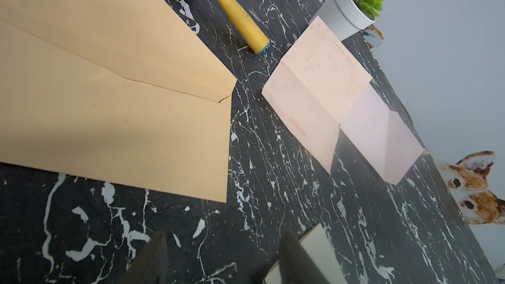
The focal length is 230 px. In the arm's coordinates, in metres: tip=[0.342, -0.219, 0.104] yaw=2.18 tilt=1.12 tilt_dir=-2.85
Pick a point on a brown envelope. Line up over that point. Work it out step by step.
Brown envelope: at (68, 78)
Spot straight below the gripper: (153, 252)
Gap right in the picture ≈ -0.085 m
Gap up in the picture ≈ 0.108 m
Picture right, in the arm's axes = (cos(yaw), sin(yaw)) = (cos(2.18), sin(2.18)) = (-0.572, 0.820)
Picture up, in the arm's axes = (-sin(yaw), cos(yaw)) = (-0.820, -0.572)
Move = gap right × picture right + gap up × picture up = -0.085 × (-0.572, 0.820) + 0.108 × (-0.820, -0.572) = (-0.040, -0.131) m
Goal = tip + move = (0.342, -0.219) + (-0.040, -0.131) = (0.302, -0.350) m
Length of the move = √((-0.040)² + (-0.131)²) = 0.137 m
Lined up already (within 0.02 m)? 0.137 ≥ 0.02, so no
